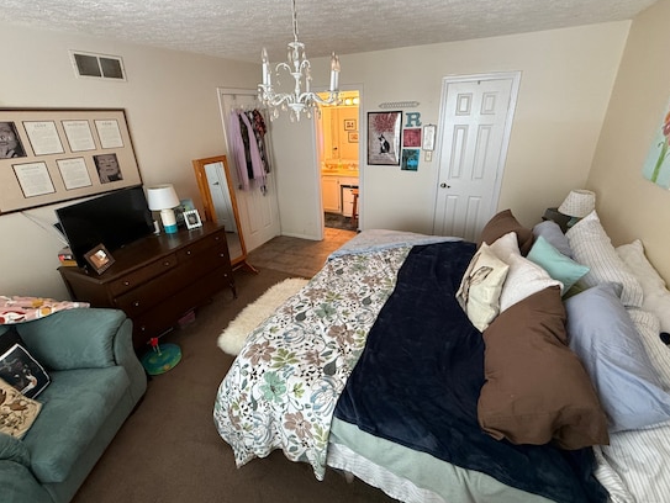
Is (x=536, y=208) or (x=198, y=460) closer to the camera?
(x=198, y=460)

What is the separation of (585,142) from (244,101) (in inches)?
145

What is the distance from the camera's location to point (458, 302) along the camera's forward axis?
1829 mm

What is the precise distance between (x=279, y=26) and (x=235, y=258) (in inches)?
92.4

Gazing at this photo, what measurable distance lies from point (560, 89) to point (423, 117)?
4.05 feet

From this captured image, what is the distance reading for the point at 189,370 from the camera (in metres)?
2.26

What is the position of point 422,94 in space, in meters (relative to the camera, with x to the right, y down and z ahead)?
(0.95, -1.71, 3.28)

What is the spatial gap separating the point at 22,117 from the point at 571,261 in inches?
132

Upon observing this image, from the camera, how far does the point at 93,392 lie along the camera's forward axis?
159 cm

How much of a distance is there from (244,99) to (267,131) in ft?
1.65

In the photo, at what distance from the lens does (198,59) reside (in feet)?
9.90

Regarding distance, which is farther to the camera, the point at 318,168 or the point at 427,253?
the point at 318,168

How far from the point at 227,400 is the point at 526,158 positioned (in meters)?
3.41

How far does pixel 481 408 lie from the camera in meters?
1.09

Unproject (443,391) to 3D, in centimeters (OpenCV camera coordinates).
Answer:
(44, 57, 125)

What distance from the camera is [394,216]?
12.9 feet

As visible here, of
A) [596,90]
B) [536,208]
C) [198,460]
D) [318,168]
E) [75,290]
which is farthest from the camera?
[318,168]

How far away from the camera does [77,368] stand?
5.79ft

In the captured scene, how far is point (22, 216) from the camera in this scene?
6.66 feet

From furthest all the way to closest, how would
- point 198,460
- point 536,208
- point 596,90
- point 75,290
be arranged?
1. point 536,208
2. point 596,90
3. point 75,290
4. point 198,460

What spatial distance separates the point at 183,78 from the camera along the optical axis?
9.56ft

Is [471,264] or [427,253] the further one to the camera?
[427,253]

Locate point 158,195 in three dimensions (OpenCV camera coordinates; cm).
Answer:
(-149, -48, 256)
